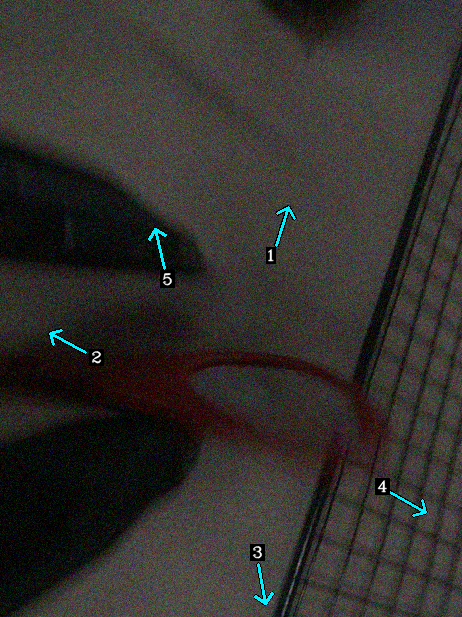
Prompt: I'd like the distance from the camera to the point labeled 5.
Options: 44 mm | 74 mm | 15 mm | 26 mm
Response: 74 mm

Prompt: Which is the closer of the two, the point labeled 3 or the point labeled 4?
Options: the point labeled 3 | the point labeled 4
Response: the point labeled 3

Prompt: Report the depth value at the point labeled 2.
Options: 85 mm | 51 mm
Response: 85 mm

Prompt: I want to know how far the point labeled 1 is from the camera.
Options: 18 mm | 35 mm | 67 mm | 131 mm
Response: 131 mm

